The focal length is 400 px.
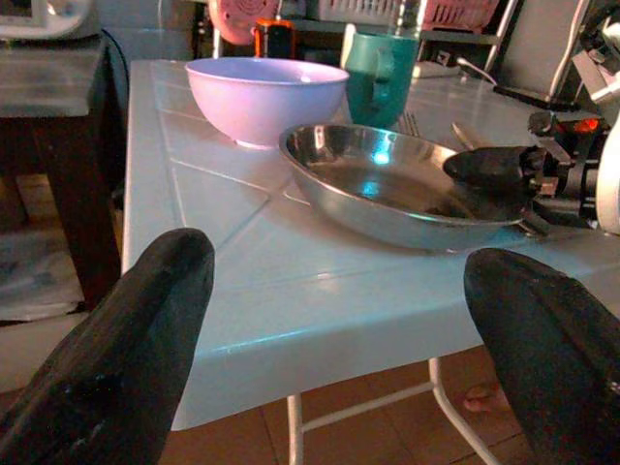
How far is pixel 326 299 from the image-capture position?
7.30 inches

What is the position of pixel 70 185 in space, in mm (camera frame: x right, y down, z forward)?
(-320, -61, 513)

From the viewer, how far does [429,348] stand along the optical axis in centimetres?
19.7

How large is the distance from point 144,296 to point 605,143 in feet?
0.797

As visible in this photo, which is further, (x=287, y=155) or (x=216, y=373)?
(x=287, y=155)

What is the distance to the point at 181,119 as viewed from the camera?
0.423m

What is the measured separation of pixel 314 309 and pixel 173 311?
0.111 m

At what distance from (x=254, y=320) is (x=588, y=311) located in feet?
0.415

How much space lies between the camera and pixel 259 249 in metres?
0.218

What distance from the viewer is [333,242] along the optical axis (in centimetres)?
23.0

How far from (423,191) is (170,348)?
0.257m

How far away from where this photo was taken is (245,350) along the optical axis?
0.157 metres

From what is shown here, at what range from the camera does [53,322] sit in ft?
2.688

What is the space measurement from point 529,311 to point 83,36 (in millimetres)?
956

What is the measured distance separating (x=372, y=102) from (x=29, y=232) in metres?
0.918

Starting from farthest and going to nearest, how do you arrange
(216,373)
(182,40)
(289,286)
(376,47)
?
(182,40)
(376,47)
(289,286)
(216,373)

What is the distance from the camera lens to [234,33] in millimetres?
732

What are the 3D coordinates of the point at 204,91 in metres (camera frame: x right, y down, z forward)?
(-0.091, -0.117, 0.327)

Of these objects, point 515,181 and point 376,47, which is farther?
point 376,47

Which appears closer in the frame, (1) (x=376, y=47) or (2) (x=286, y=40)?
(1) (x=376, y=47)

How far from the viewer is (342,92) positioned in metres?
0.340

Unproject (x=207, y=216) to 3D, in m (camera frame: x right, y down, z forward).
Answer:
(-0.066, -0.009, 0.246)

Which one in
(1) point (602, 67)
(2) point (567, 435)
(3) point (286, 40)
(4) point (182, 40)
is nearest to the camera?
(2) point (567, 435)
